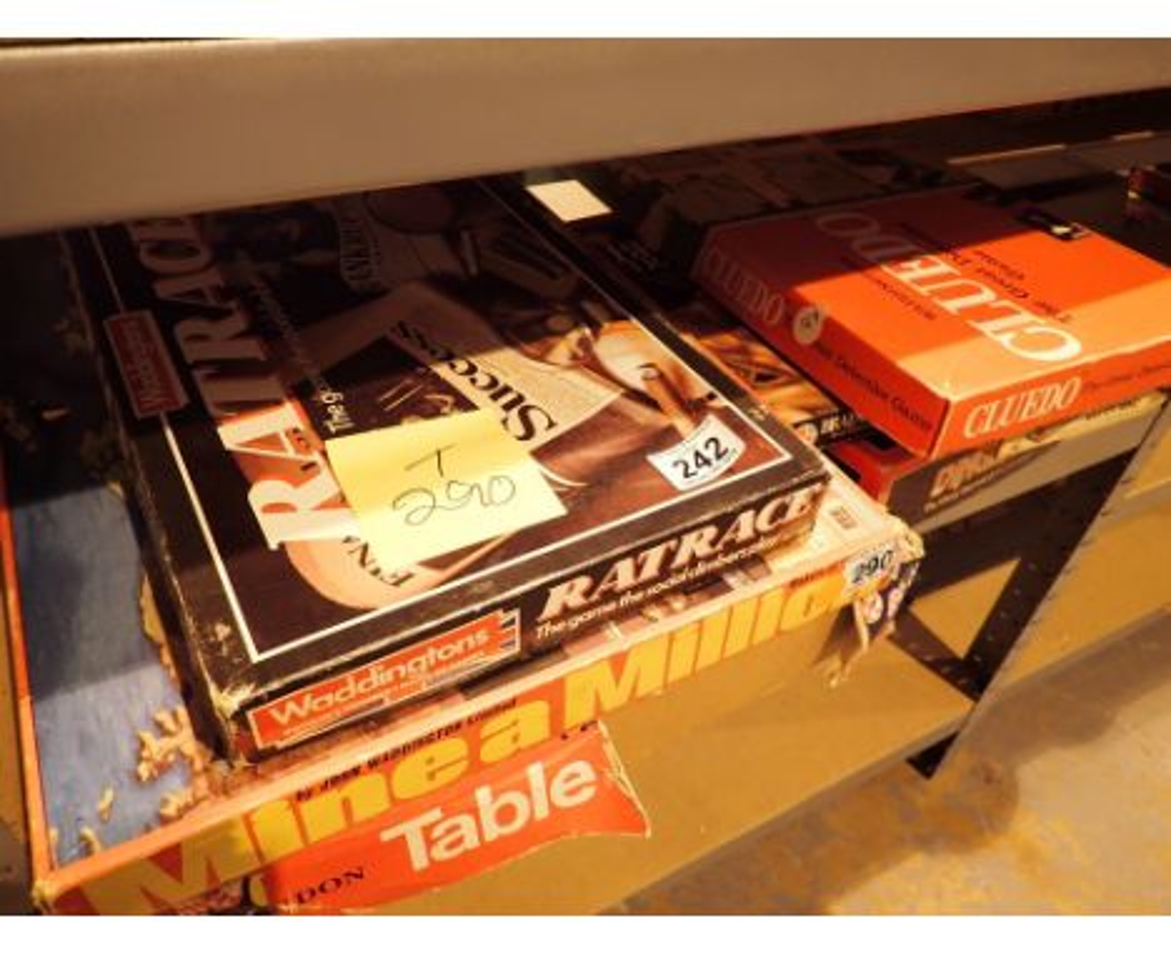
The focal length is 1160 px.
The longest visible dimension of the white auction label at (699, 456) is 3cm.
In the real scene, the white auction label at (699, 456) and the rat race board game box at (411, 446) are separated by 12cm, point to point.
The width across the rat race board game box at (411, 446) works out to 29cm.
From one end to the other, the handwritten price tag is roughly 8cm.
